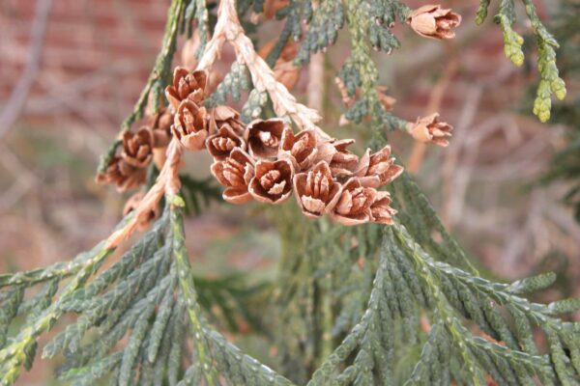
Measured end to end, the cluster of seed cones at (x=266, y=157) is approximately 48 mm.
Relative to the camera, the cluster of seed cones at (x=266, y=157) sits at a depth of 173 mm.
The Euclidean distance from the brown seed cone at (x=316, y=190) to the dried fruit at (x=235, y=176) measures 15 mm.
